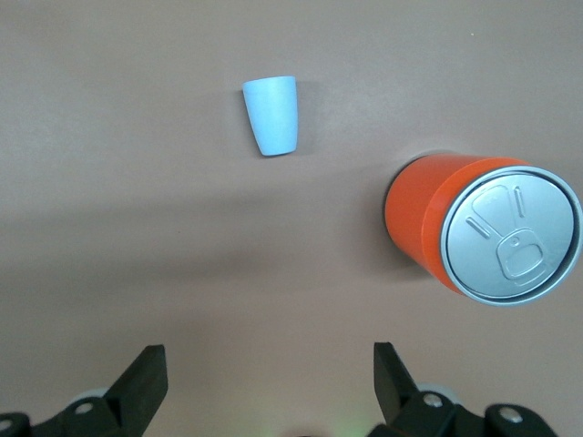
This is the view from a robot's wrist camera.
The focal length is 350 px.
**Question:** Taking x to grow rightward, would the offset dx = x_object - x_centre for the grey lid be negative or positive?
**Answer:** positive

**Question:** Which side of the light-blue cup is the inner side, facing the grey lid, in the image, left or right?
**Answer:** right

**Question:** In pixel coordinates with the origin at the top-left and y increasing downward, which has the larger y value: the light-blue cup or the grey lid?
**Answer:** the grey lid

